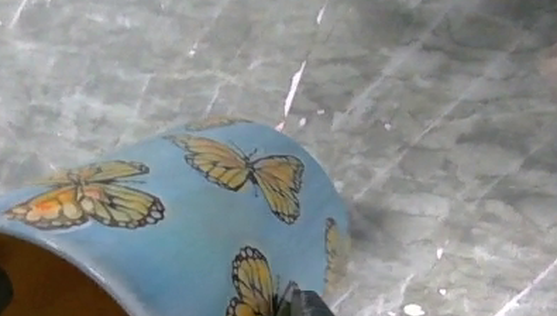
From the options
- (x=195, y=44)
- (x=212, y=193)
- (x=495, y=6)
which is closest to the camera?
(x=212, y=193)

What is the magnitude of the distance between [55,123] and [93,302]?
0.478 ft

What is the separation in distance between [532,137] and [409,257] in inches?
2.75

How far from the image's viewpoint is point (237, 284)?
0.128 metres

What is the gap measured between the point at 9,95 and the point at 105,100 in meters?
0.053

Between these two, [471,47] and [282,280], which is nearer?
[282,280]

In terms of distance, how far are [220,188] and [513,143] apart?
0.494 feet

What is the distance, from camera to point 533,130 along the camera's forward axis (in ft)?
0.816

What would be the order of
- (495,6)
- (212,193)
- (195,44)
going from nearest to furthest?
1. (212,193)
2. (495,6)
3. (195,44)

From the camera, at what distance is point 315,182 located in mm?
189

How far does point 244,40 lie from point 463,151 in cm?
10.4

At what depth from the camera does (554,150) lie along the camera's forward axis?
0.248 metres

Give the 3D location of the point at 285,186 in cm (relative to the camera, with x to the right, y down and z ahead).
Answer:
(0.2, 0.8, 17.2)

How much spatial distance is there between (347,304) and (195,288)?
0.171 meters

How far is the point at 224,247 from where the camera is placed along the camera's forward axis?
132 millimetres

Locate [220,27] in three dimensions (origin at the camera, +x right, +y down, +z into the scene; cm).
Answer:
(-2.6, -5.6, 27.4)

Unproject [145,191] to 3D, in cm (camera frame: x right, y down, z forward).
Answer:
(-2.9, 0.7, 13.2)

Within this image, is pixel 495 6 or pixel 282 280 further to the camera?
pixel 495 6

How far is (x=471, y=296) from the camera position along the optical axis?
0.859ft

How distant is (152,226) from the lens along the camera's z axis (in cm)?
12.2

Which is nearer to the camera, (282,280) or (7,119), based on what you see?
(282,280)

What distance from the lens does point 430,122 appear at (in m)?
0.258

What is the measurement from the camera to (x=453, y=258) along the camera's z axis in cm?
26.2
